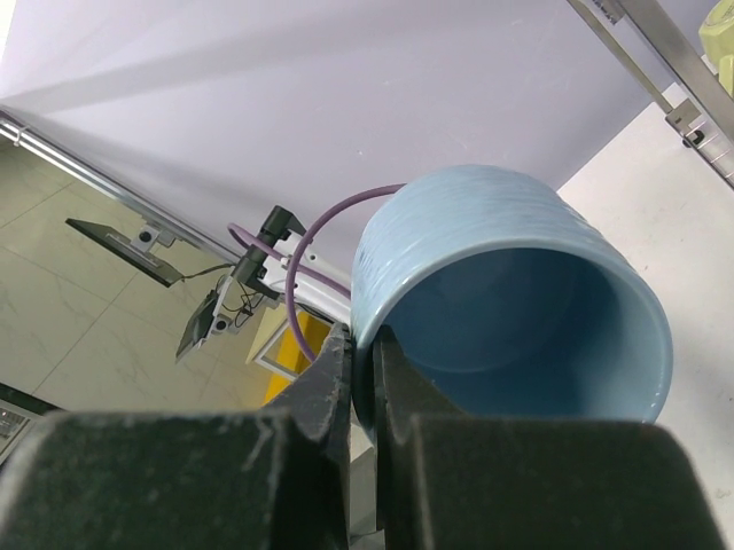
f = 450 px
Question: Which of pixel (179, 331) and pixel (184, 355) is the camera farther from?
Answer: Pixel (179, 331) is the farther one.

Question: How far away from the viewer does pixel (40, 321) sit? Report lengths in cm. No need to be exact.
Answer: It's about 252 centimetres away.

Question: Is it pixel (575, 149) or pixel (119, 328) that's closer to the camera?
Answer: That would be pixel (575, 149).

Question: Which one is farther, camera-wise: pixel (18, 204) or pixel (449, 105)?
Answer: The farther one is pixel (18, 204).

Question: need distance pixel (179, 331) to pixel (184, 355)
Report lengths in cm. No need to be exact.
Answer: It comes to 218 centimetres.

Question: Distance, pixel (449, 105) to pixel (18, 204)? Report lengths in cm. No need to be exact.
Answer: I'd say 316 centimetres.

